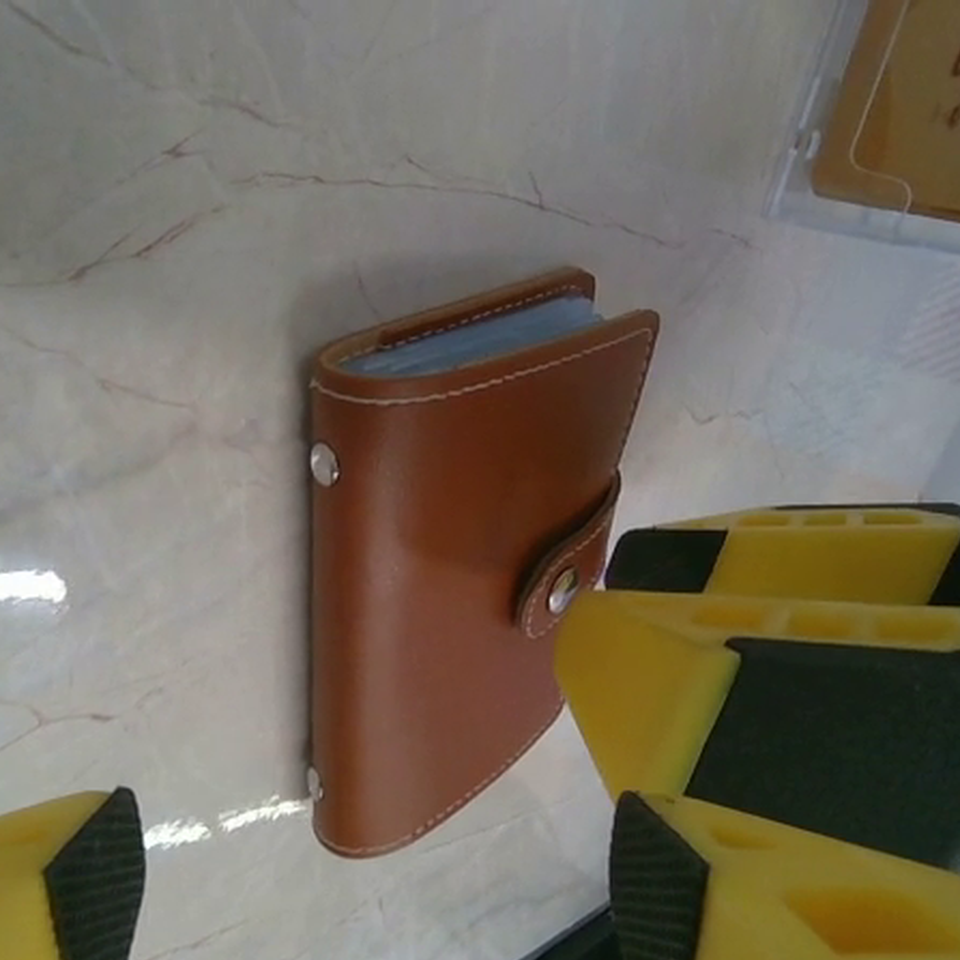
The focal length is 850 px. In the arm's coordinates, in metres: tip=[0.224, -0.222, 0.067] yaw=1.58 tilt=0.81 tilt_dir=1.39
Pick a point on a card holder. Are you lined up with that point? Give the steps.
Card holder: at (464, 488)
Spot straight below the gripper: (116, 623)
Gap right in the image ~ 0.053 m
Gap up in the image ~ 0.009 m
Image right, in the arm's axes = (cos(yaw), sin(yaw)) = (cos(1.58), sin(1.58)) = (-0.009, 1.000)
Image up, in the arm's axes = (-sin(yaw), cos(yaw)) = (-1.000, -0.009)
Move = gap right * image right + gap up * image up = 0.053 * (-0.009, 1.000) + 0.009 * (-1.000, -0.009) = (-0.009, 0.053) m
New position = tip + move = (0.224, -0.222) + (-0.009, 0.053) = (0.215, -0.169) m
Length of the move = sqrt((-0.009)**2 + 0.053**2) = 0.054 m
Lined up (within 0.02 m)? 0.054 >= 0.02, so no
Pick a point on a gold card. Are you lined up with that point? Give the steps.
Gold card: at (948, 127)
Spot straight below the gripper: (116, 623)
Gap right in the image ~ 0.214 m
Gap up in the image ~ 0.046 m
Image right, in the arm's axes = (cos(yaw), sin(yaw)) = (cos(1.58), sin(1.58)) = (-0.009, 1.000)
Image up, in the arm's axes = (-sin(yaw), cos(yaw)) = (-1.000, -0.009)
Move = gap right * image right + gap up * image up = 0.214 * (-0.009, 1.000) + 0.046 * (-1.000, -0.009) = (-0.048, 0.214) m
New position = tip + move = (0.224, -0.222) + (-0.048, 0.214) = (0.176, -0.008) m
Length of the move = sqrt((-0.048)**2 + 0.214**2) = 0.219 m
Lined up (within 0.02 m)? 0.219 >= 0.02, so no
